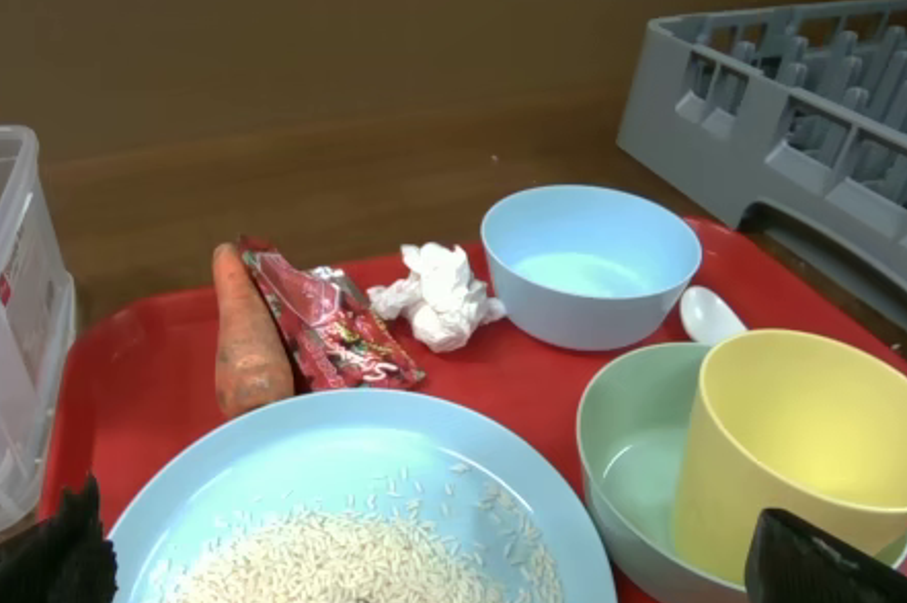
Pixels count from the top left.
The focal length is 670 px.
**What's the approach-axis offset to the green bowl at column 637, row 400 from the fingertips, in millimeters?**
About 178mm along the axis.

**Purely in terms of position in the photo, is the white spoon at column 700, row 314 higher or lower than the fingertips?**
In the photo, the white spoon at column 700, row 314 appears higher than the fingertips.

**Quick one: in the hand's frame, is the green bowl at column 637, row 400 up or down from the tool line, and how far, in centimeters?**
The up/down offset of the green bowl at column 637, row 400 from the tool axis, in the gripper frame, is 9.5cm down.

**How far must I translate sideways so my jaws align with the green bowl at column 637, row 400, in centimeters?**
9.2cm right to line up with the green bowl at column 637, row 400.

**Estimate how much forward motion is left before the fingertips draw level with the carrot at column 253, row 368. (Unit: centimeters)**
The carrot at column 253, row 368: 18.7cm.

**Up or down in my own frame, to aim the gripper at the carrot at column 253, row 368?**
To aim directly at the carrot at column 253, row 368, the end effector must shift, in its own frame, down.

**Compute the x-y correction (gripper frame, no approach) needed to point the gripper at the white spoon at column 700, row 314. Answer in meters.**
The sideways and vertical offset from the gripper's axis to the white spoon at column 700, row 314 is 0.151m right and 0.095m down.

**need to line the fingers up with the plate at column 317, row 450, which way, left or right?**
The answer is left.

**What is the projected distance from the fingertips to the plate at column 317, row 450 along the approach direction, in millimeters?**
168mm forward.

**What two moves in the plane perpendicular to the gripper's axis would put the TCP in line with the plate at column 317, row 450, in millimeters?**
The in-plane displacement from the gripper axis to the plate at column 317, row 450 amounts to 50mm left and 115mm down.

